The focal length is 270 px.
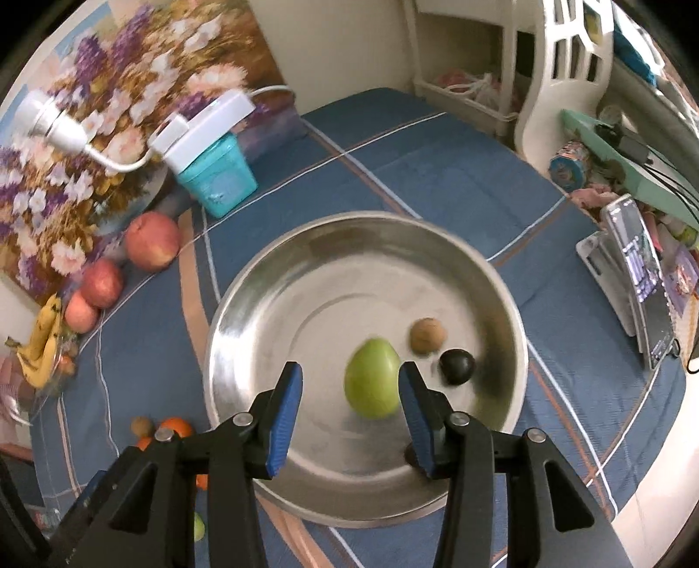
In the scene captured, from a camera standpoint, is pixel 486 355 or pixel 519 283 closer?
pixel 486 355

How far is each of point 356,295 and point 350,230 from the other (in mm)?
55

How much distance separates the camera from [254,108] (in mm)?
233

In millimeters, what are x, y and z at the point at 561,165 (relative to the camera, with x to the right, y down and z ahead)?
(266, -168, 224)

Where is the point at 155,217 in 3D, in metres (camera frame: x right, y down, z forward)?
(-0.239, -0.103, 0.259)

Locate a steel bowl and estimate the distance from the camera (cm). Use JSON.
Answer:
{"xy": [306, 280], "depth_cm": 23.4}

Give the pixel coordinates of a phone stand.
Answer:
[634,271]

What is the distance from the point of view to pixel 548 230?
8.26 inches

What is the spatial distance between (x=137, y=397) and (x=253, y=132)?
37.4cm

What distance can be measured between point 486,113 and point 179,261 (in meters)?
0.494

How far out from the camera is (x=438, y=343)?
0.574ft

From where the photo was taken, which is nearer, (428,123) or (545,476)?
(545,476)

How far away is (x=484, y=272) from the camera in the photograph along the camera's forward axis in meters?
0.173

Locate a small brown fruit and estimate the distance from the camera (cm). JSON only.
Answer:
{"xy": [427, 335], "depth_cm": 17.8}

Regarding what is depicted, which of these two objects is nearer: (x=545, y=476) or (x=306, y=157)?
(x=545, y=476)

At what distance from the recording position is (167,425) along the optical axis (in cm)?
17.4

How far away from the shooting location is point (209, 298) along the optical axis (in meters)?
0.245

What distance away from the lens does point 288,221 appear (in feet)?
0.885

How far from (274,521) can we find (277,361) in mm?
139

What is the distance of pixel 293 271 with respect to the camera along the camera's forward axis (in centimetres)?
23.1

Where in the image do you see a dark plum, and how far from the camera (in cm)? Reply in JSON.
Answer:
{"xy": [457, 366], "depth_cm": 16.5}

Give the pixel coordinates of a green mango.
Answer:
(372,378)
